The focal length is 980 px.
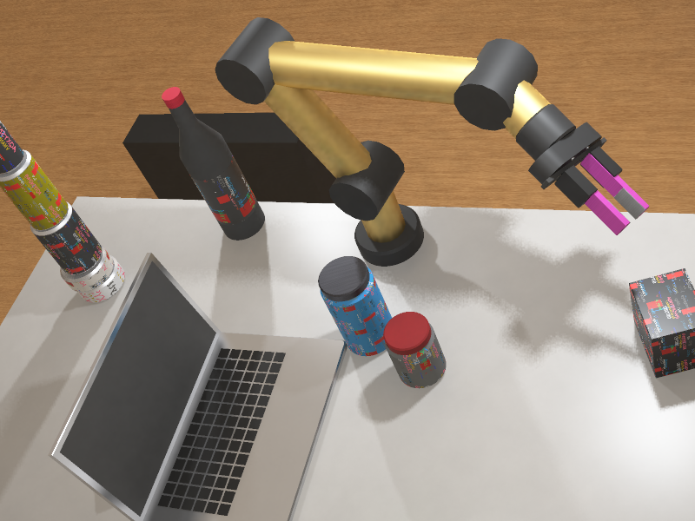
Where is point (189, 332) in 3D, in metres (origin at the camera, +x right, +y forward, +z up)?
(-0.236, 1.472, -0.107)

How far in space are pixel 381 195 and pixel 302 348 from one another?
0.26 m

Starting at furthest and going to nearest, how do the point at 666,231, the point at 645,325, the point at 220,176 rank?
the point at 220,176 → the point at 666,231 → the point at 645,325

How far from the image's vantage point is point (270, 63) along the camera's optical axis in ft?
4.36

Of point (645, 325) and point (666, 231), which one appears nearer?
point (645, 325)

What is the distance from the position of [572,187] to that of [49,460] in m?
0.87

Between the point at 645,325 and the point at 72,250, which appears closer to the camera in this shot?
the point at 645,325

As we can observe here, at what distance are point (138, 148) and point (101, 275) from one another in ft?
3.74

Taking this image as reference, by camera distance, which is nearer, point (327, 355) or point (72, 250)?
point (327, 355)

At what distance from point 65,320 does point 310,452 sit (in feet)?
1.85

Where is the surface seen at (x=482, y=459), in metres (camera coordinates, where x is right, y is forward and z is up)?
(0.176, 1.278, -0.259)

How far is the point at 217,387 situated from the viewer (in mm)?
1468

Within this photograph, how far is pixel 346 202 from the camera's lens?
145.6cm

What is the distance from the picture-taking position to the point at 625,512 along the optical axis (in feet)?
3.86

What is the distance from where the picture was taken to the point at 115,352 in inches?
52.47

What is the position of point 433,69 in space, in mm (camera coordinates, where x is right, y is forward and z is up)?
(112, 1278, 249)

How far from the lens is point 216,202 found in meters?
1.61

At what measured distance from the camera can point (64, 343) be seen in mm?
1643

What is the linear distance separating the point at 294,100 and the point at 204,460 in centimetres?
52.4

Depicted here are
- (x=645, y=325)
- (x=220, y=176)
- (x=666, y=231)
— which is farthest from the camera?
(x=220, y=176)

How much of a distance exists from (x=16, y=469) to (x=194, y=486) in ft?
1.05

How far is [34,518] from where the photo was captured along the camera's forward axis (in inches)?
56.37

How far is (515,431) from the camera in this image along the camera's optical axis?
4.229 feet
